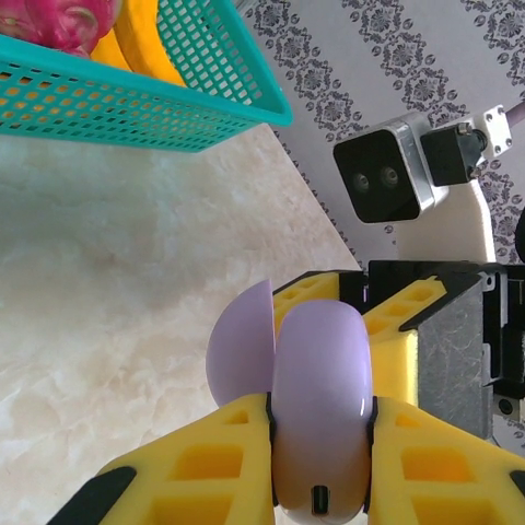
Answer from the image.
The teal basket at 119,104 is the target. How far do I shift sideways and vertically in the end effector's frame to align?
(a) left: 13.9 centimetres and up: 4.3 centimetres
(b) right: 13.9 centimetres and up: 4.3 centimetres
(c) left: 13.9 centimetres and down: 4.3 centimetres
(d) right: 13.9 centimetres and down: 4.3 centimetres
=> a
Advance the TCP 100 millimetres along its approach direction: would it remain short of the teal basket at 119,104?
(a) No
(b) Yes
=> b
